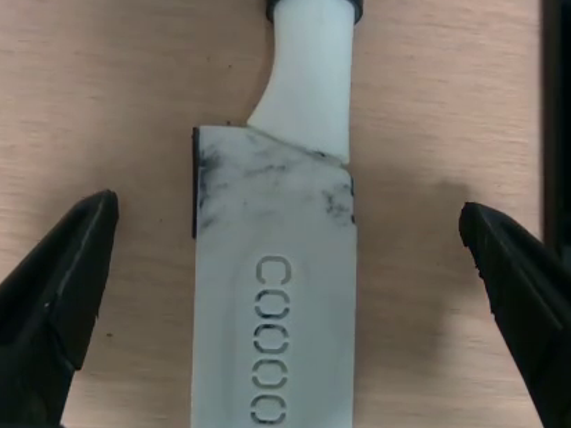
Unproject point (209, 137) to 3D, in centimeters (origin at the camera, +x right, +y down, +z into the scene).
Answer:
(-2.0, -2.0, 12.2)

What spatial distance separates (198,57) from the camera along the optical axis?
0.14 m

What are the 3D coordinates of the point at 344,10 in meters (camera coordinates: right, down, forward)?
(0.016, -0.057, 0.130)

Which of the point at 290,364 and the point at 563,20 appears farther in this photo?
the point at 563,20

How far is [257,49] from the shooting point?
0.457 feet

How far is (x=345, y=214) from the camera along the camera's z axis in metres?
0.12

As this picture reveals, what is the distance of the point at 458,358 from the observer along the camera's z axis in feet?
0.42

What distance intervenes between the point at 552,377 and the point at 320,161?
70mm

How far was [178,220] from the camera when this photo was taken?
4.97 inches

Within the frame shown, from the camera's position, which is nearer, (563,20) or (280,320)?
(280,320)

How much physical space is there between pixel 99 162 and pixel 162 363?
0.06 meters

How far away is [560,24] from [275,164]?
0.11 m

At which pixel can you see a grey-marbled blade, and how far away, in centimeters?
[268,295], 11.4 centimeters

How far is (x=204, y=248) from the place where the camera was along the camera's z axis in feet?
0.38

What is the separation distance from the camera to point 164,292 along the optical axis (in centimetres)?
12.2

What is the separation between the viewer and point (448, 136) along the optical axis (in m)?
0.14

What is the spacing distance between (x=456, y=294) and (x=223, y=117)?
8.4 cm
